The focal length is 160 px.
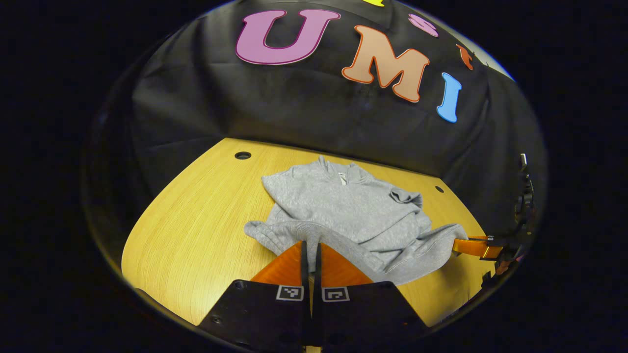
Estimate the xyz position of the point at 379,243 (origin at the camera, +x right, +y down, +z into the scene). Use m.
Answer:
(0.110, 0.122, 0.231)

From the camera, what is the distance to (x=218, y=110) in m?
0.429

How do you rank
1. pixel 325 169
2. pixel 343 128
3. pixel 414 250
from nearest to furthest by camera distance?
pixel 414 250 < pixel 325 169 < pixel 343 128

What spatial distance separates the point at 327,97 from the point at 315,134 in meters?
0.150

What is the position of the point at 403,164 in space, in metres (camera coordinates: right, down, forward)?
(0.373, -0.075, 0.582)

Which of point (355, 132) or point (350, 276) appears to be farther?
point (355, 132)

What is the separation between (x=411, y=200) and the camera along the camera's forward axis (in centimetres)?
34.5

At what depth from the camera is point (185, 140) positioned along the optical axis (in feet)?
1.381

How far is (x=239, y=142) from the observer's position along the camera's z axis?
1.680ft

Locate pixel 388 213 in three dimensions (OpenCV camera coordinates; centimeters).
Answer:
(16.4, 8.2, 31.2)

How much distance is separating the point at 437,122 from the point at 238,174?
2.402 ft

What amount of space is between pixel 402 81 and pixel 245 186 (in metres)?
0.610

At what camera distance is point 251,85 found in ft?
1.266

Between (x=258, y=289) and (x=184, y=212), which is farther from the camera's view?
(x=184, y=212)

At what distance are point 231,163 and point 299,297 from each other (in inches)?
16.53

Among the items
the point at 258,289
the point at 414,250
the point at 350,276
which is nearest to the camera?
the point at 258,289

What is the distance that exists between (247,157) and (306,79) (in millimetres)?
328

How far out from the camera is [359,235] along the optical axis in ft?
0.801

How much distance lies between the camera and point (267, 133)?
511 millimetres

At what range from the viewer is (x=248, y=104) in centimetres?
43.1

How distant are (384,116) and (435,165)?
0.388m

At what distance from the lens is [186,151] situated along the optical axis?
441mm

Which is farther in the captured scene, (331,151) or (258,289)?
(331,151)
